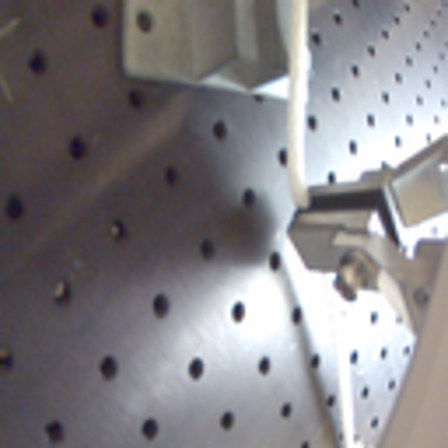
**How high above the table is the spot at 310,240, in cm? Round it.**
3 cm.

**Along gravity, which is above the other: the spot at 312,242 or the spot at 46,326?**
The spot at 312,242.

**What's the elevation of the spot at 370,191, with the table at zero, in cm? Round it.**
5 cm.

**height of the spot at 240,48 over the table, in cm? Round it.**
3 cm.

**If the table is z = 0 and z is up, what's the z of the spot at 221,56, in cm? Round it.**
2 cm.

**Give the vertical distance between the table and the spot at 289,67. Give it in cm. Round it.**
3 cm.

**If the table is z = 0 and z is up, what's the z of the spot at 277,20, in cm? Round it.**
3 cm.

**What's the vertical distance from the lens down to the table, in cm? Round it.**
12 cm.

